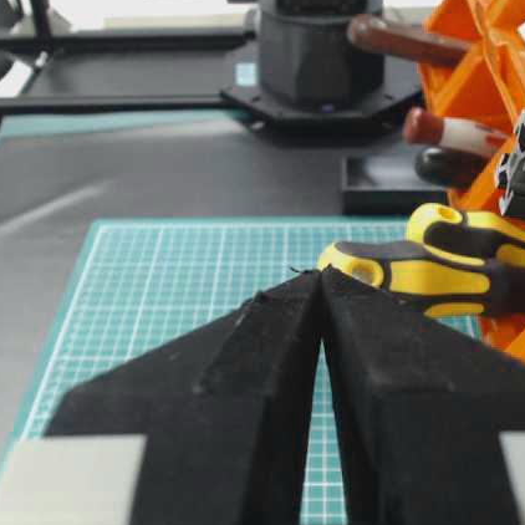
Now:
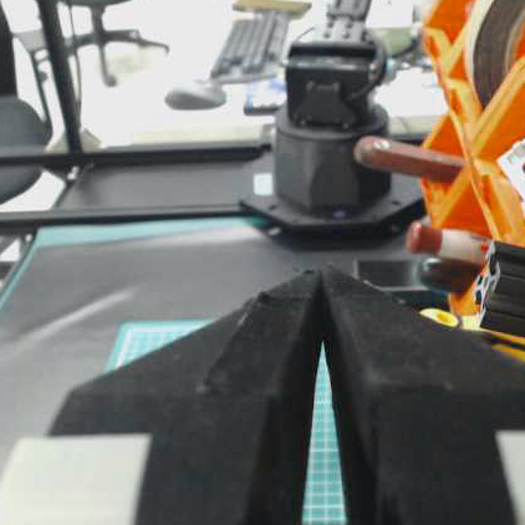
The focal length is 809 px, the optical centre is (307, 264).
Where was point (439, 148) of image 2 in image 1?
[442, 30]
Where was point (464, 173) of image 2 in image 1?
[472, 53]
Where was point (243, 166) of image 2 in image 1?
[224, 54]
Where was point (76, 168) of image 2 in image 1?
[45, 54]
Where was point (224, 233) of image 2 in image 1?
[204, 126]
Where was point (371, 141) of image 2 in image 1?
[367, 19]
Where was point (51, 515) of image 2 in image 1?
on the gripper
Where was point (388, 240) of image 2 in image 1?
[380, 137]
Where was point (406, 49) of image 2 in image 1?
out of view
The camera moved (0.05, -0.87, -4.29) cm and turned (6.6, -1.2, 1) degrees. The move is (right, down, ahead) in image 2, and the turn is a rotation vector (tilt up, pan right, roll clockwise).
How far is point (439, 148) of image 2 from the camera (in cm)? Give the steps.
In image 1: (442, 30)
Lens distortion: small
Without the rotation = (442, 30) rotated by (-6.6, 1.2, -1) degrees = (453, 125)
Disparity in y = 125 - 148 = -23 px
Pixels from centre = 125 - 264 = -139 px
Depth = (focal length * move down - pixels from centre * move ahead) / disparity = (809 * (-0.87) - (-139) * (-4.29)) / (-23) = (-703.83 - 596.31) / (-23) = -1300.14 / (-23) = 56.5 cm
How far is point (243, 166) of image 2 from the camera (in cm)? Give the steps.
In image 1: (224, 54)
Lens distortion: small
Without the rotation = (224, 54) rotated by (-6.6, 1.2, -1) degrees = (240, 153)
Disparity in y = 153 - 166 = -13 px
Pixels from centre = 153 - 264 = -111 px
Depth = (focal length * move down - pixels from centre * move ahead) / disparity = (809 * (-0.87) - (-111) * (-4.29)) / (-13) = (-703.83 - 476.19) / (-13) = -1180.02 / (-13) = 90.8 cm
